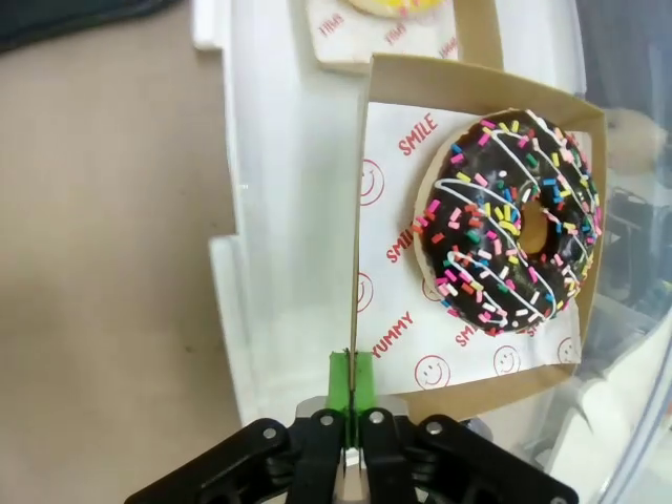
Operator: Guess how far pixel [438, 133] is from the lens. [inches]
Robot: 6.0 in
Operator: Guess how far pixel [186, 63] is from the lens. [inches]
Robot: 6.8 in
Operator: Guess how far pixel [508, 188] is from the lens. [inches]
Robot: 5.0 in
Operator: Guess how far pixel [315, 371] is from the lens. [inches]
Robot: 9.3 in
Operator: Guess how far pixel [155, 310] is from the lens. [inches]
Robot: 8.2 in
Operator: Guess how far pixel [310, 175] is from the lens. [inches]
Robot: 7.9 in
